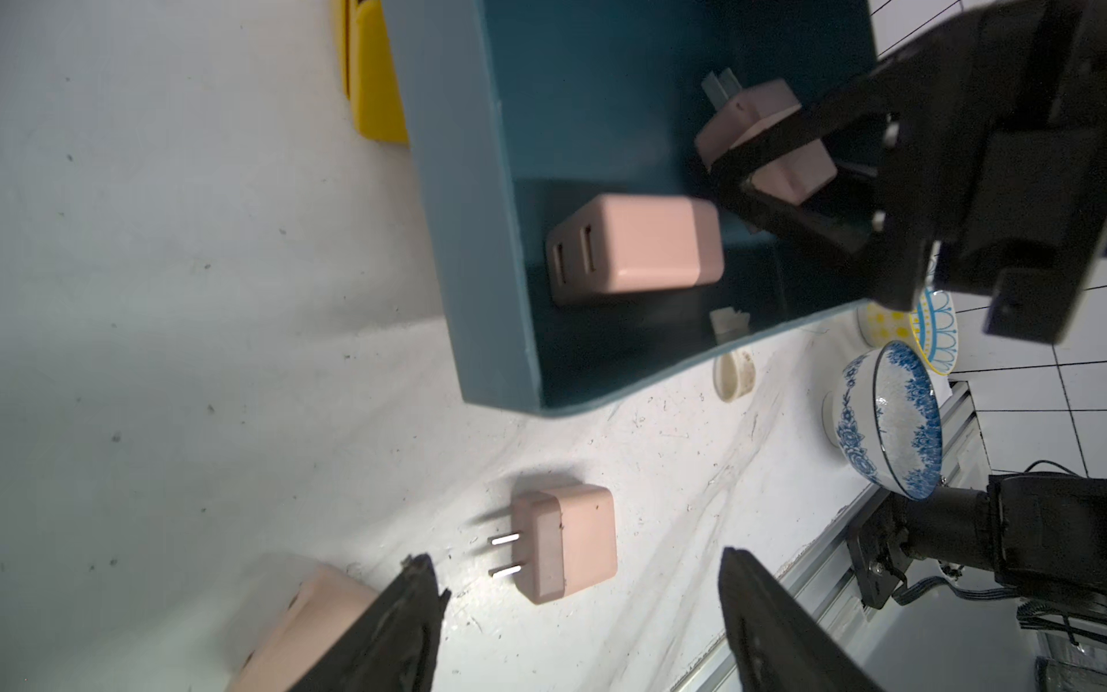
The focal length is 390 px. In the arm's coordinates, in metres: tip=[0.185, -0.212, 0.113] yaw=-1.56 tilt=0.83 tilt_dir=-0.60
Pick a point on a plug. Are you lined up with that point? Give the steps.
Plug: at (563, 520)
Where the gripper would land if lowered vertically: (451, 498)
Error right in the picture ≈ 0.044 m
Error up in the picture ≈ -0.009 m
Picture right, in the arm's axes = (cos(yaw), sin(yaw)) = (cos(-1.56), sin(-1.56)) = (0.011, -1.000)
Picture up, in the arm's axes = (-sin(yaw), cos(yaw)) = (1.000, 0.011)
Move = error right × picture right + error up × picture up = 0.044 × (0.011, -1.000) + (-0.009) × (1.000, 0.011) = (-0.009, -0.044) m
New position = tip + move = (0.185, -0.212) + (-0.009, -0.044) = (0.176, -0.256) m
Distance to move = √((-0.009)² + (-0.044)²) = 0.045 m
Lined up (within 0.02 m)? 0.045 ≥ 0.02, so no
